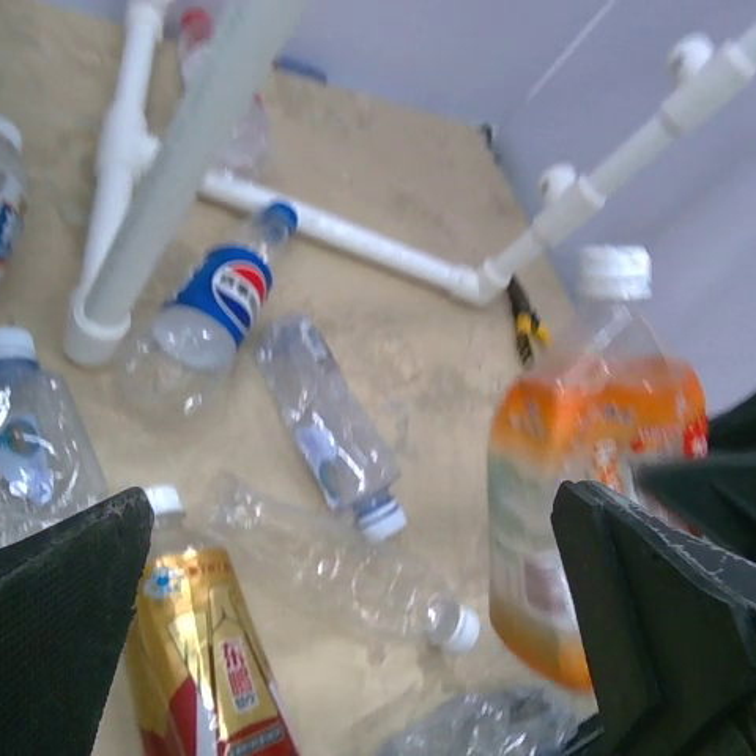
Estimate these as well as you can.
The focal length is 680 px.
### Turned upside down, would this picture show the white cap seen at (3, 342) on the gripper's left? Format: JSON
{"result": "no"}

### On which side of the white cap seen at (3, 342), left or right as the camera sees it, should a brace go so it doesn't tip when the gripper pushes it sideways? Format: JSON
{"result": "left"}

